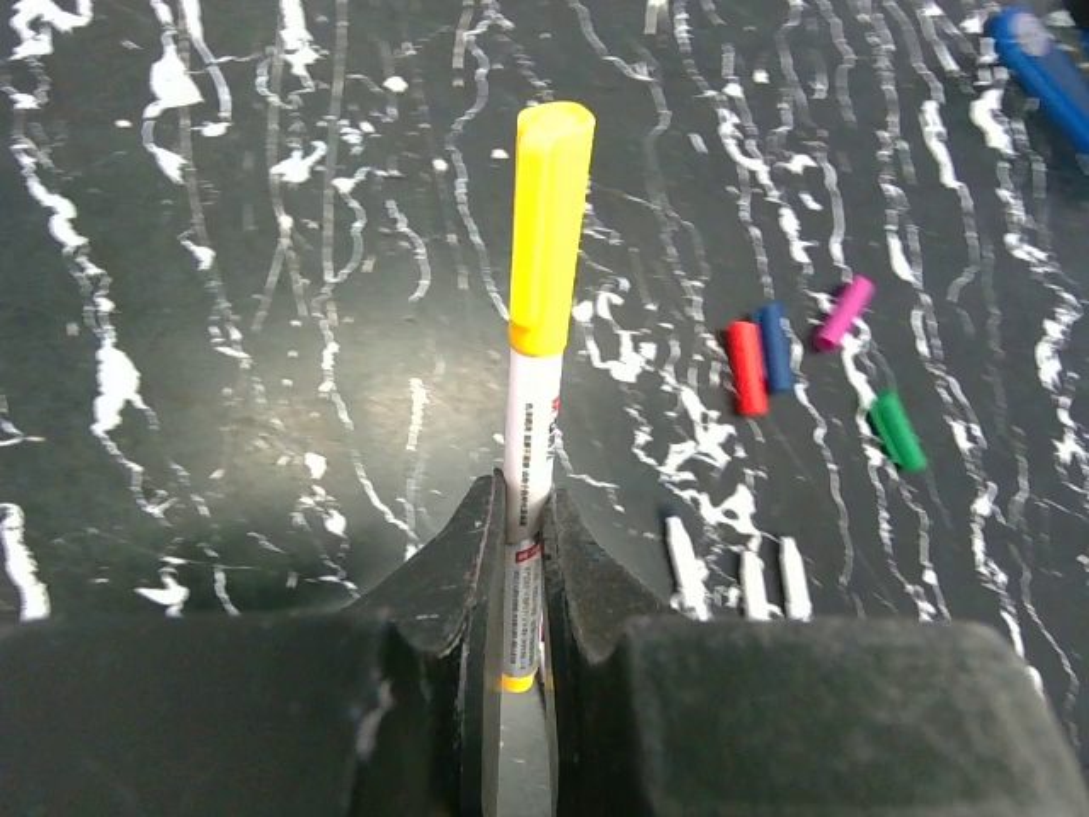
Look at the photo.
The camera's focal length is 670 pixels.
What is the distance between the camera and the yellow cap seen at (557,128)?
Answer:
around 0.101 m
Give me the longest visible dimension of the yellow cap seen at (557,128).
Answer:
around 0.041 m
Give me the width of the yellow cap seen at (557,128), please.
Answer:
around 0.011 m
